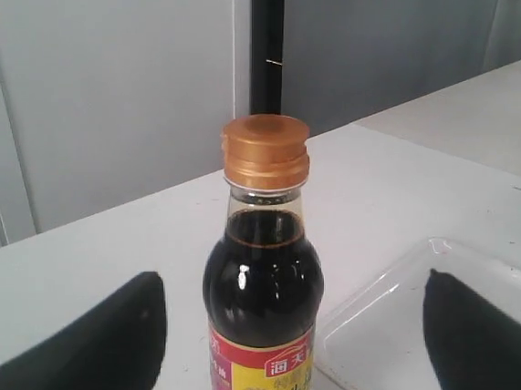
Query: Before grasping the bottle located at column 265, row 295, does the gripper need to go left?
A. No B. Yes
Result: B
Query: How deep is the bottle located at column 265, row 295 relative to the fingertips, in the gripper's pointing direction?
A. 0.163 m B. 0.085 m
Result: B
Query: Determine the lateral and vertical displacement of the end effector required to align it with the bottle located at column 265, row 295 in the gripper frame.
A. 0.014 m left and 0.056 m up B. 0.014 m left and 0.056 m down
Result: B
